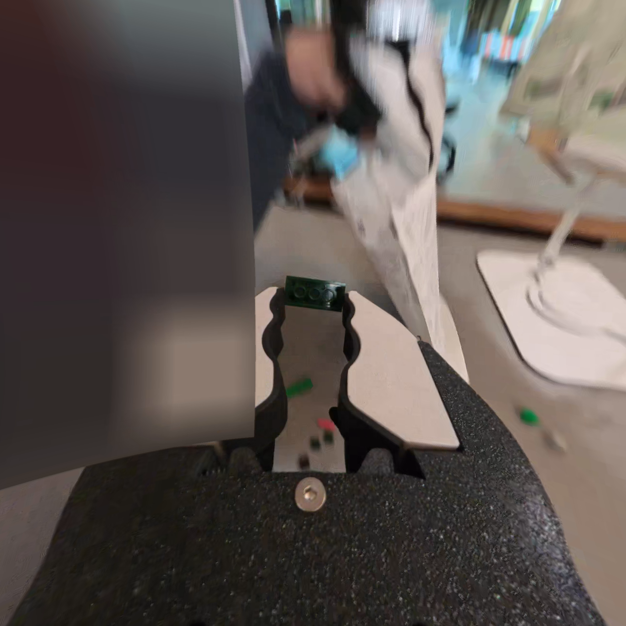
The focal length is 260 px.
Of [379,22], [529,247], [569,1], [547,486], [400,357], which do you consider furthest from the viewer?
[529,247]

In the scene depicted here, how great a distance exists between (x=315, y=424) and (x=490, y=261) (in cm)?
36.8

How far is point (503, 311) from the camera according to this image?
33.4 centimetres

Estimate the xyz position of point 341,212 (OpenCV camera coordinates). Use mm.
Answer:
(58, -203, 531)

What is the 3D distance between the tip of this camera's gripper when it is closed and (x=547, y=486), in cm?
24.2

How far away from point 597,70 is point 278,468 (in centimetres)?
48.7

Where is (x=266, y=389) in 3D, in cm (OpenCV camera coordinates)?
(-1.3, 2.2, 7.5)

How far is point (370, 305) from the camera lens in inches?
4.45

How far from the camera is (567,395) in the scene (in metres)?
0.26

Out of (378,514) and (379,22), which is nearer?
(378,514)

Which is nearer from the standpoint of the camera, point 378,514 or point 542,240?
point 378,514

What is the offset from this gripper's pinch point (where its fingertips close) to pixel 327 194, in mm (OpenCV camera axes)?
(29, -227, 379)

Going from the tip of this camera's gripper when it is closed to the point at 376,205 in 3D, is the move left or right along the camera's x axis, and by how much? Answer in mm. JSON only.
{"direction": "right", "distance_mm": 49}

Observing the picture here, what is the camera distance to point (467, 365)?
0.28m

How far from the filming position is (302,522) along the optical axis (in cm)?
4.6

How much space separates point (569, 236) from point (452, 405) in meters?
0.59

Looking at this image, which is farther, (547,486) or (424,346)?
(547,486)

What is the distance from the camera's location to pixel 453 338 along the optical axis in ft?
0.91

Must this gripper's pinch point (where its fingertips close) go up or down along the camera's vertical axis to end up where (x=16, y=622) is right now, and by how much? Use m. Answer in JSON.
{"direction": "down", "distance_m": 0.055}

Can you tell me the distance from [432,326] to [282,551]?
179 mm

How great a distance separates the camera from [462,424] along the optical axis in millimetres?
66

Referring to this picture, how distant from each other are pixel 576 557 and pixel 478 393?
0.394 ft

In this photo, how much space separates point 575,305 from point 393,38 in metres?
0.36

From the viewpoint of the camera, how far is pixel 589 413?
0.24 metres

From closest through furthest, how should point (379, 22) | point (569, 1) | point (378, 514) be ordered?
point (378, 514), point (379, 22), point (569, 1)

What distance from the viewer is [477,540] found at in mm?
44

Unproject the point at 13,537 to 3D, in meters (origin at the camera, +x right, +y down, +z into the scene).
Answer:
(-0.211, 0.158, 0.185)
